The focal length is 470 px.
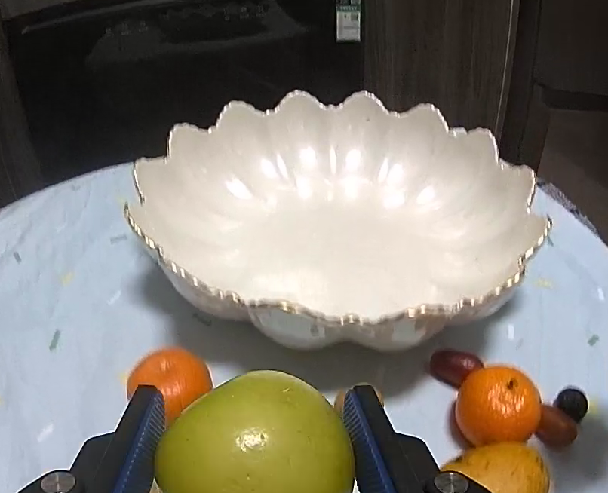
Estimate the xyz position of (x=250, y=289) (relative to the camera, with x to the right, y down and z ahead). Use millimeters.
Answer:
(-35, 28, 303)

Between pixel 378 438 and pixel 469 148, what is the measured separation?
1.078ft

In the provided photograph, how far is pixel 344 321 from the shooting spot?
0.212 m

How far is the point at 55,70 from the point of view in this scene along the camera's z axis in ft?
2.097

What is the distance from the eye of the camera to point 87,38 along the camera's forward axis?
62.6 centimetres

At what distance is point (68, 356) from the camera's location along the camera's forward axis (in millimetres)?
256

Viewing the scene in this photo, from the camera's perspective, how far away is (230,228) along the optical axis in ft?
1.174

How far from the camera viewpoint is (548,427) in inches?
8.34

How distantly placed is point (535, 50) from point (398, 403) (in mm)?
818

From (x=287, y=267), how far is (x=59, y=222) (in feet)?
0.708

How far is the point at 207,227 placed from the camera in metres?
0.349

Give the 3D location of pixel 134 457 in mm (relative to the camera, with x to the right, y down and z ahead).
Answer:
(-33, 41, 80)

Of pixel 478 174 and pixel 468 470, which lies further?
pixel 478 174

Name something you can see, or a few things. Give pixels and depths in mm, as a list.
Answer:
- pale blue patterned tablecloth (17, 384): 234 mm
- small orange tangerine (496, 403): 203 mm

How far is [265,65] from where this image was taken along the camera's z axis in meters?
0.741

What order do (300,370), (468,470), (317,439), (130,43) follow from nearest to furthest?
(317,439) → (468,470) → (300,370) → (130,43)

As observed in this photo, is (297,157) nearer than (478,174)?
No

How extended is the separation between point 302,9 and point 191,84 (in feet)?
0.735
